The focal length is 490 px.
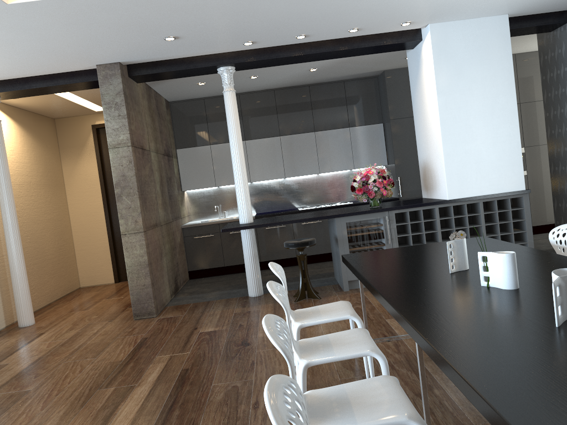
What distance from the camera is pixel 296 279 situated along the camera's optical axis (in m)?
6.98

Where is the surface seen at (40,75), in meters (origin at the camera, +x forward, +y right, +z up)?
(5.91, -2.93, 1.65)

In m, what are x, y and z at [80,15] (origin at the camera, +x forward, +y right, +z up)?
(4.13, -1.71, 1.66)

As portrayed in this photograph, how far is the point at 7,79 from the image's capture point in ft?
19.4

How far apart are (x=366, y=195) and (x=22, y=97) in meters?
4.57

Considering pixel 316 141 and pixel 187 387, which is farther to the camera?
pixel 316 141

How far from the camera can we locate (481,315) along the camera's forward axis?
203cm

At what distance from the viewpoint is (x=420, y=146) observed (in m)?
6.60

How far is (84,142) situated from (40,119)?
800 mm

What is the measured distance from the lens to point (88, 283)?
870 cm

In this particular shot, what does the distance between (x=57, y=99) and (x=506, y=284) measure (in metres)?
6.72

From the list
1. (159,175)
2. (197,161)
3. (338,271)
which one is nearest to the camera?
(338,271)

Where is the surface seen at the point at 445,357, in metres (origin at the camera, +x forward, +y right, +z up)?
(1.63, 0.54, -0.48)

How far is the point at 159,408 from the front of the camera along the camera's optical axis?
326 centimetres

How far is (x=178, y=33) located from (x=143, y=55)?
0.77 meters

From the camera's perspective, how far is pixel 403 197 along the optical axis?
8.08 m

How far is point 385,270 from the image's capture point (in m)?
3.20

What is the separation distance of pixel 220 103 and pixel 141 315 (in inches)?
159

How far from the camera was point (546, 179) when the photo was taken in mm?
8114

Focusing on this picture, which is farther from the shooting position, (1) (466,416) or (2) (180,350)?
(2) (180,350)

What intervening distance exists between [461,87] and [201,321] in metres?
4.01

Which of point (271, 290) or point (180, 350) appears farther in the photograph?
point (180, 350)

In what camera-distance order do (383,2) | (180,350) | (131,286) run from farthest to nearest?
(131,286) → (383,2) → (180,350)
